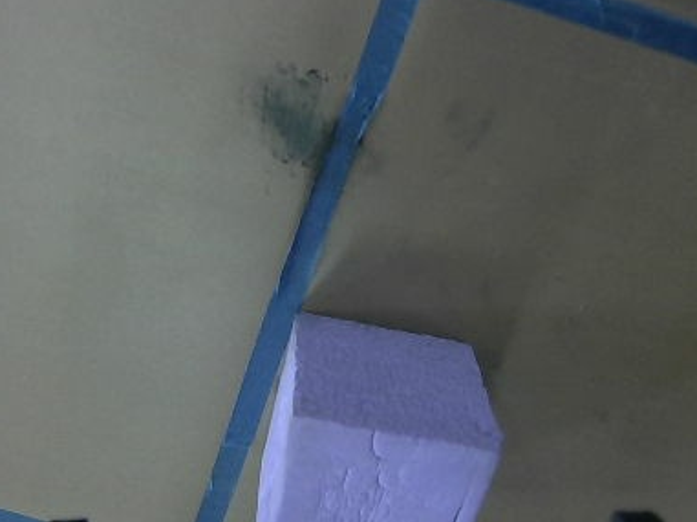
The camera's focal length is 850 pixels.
Could you estimate how far the purple block at (372, 469) is from the camera? Roughly is fine.
Answer:
Around 230 millimetres.
Quick sanity check: the spot at (202, 32) more than 330 millimetres out from the camera?
Answer:
no
The spot at (332, 180) is how far from the camera? Roughly is fine.
Answer:
About 257 millimetres.
I want to know how far the purple block at (372, 469) is from the spot at (560, 464). Roughly is fine.
Answer:
Straight line: 101 millimetres.
how about the spot at (560, 464), is it farther than 400 millimetres from the camera
Answer:
no
Quick one: depth of the spot at (546, 352)? Roughly is fine.
Answer:
That's 284 millimetres.
Straight-line distance, the spot at (664, 387) to the spot at (236, 204)? Roughly is fine.
Answer:
The distance is about 154 millimetres.
Which one's further back, the spot at (664, 387) or the spot at (85, 119)?
Answer:
I think the spot at (664, 387).
